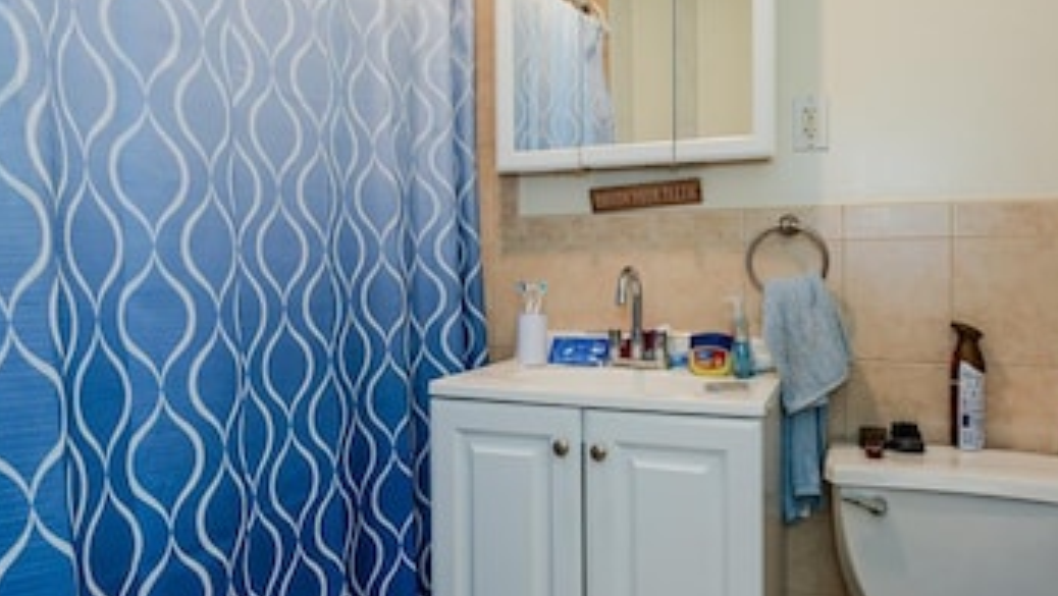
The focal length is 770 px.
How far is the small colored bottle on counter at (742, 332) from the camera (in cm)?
153.7
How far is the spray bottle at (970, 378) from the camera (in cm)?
145.7
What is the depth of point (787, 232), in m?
1.615
